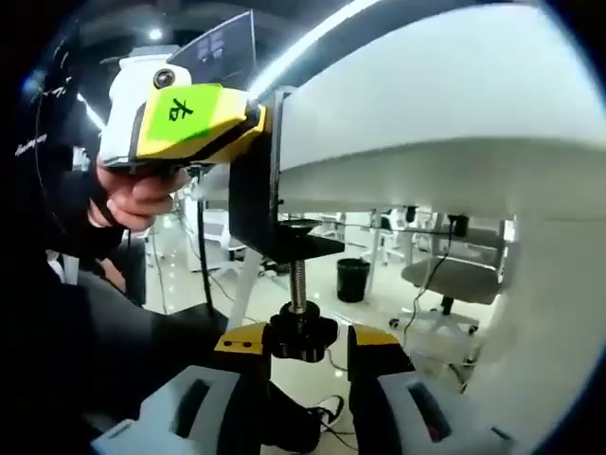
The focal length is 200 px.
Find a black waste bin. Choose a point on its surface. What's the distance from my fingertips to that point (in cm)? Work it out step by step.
Where the fingertips would meet: pixel (328, 309), depth: about 12.8 cm
Black waste bin: pixel (352, 278), depth: about 130.2 cm
Forward = object depth - fingertip depth = 130.2 - 12.8 = 117.4 cm
Right of the fingertips: about 26.6 cm
Down from the fingertips: about 28.1 cm
Distance = sqrt(forward^2 + right^2 + down^2) = sqrt(117.4^2 + 26.6^2 + 28.1^2) = 123.6 cm
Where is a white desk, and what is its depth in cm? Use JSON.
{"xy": [427, 143], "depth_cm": 2.3}
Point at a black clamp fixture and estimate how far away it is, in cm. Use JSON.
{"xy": [251, 199], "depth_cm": 6.6}
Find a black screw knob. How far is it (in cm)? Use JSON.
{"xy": [302, 330], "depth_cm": 8.9}
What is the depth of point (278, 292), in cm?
145.0
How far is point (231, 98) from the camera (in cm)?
4.4
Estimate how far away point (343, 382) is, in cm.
62.8
